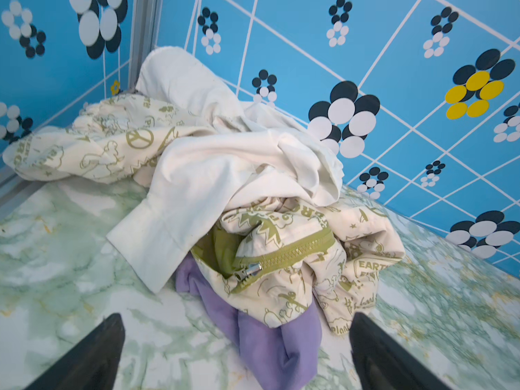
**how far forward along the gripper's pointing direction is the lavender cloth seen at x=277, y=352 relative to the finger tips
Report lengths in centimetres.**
8.2 cm

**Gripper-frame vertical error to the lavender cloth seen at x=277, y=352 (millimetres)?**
down by 157 mm

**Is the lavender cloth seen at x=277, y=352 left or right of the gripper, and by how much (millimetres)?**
right by 46 mm

